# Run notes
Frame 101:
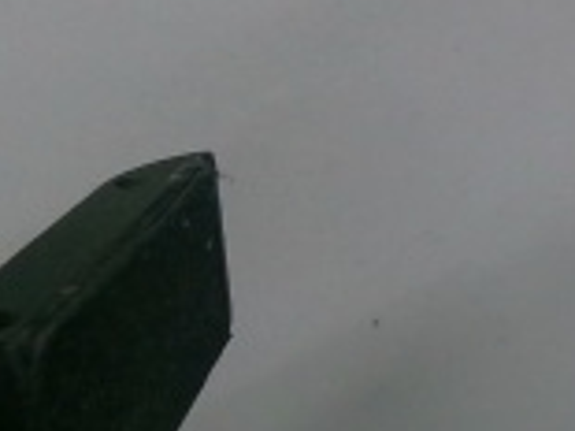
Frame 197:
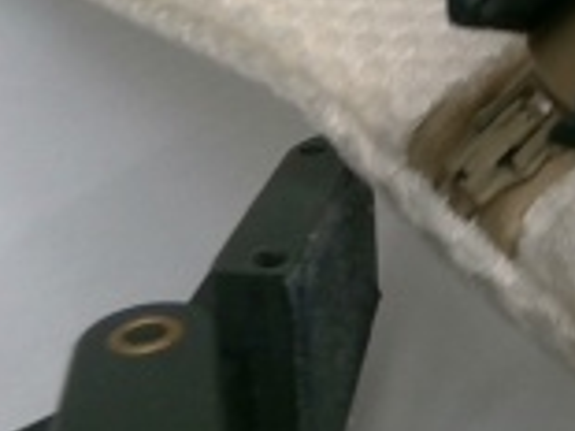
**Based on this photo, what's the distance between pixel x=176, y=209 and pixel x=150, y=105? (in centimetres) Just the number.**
2.0

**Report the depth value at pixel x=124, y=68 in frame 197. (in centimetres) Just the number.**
14.8

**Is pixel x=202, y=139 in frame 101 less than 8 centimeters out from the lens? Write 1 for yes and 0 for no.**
0

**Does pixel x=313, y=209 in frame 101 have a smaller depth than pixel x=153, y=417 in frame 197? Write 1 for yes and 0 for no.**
0

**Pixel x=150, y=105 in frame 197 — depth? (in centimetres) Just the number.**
14.5

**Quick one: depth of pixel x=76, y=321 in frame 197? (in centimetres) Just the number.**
12.9

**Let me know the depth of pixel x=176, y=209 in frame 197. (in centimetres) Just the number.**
13.8

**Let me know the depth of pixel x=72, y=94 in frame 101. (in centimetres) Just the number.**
18.1

